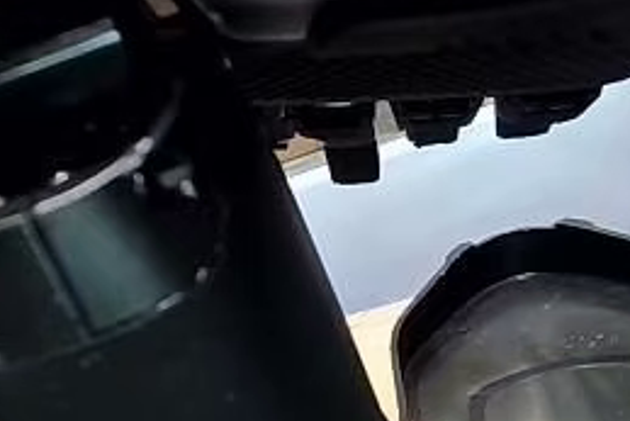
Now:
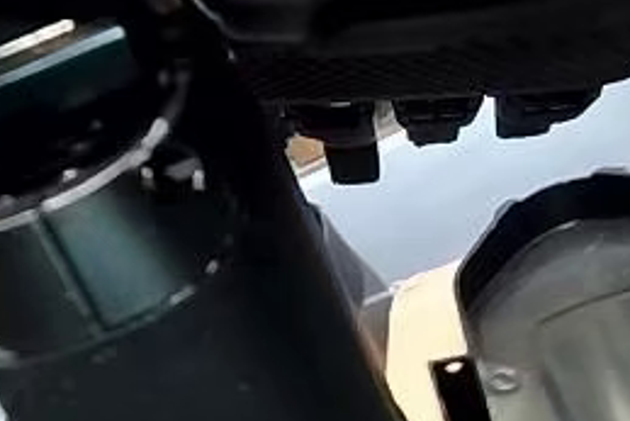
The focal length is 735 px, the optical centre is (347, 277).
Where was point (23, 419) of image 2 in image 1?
on the gripper
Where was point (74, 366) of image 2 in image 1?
on the gripper
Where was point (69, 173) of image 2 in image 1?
on the gripper
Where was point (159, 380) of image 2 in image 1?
on the gripper
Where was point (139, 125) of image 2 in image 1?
on the gripper
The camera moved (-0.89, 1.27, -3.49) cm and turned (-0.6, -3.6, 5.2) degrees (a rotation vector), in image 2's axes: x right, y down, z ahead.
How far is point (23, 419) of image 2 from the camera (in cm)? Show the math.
In image 1: it moves with the camera, so can't triangulate
Depth ≈ 6.1 cm
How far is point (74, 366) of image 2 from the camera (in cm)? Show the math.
In image 1: it moves with the camera, so can't triangulate
Depth ≈ 5.8 cm
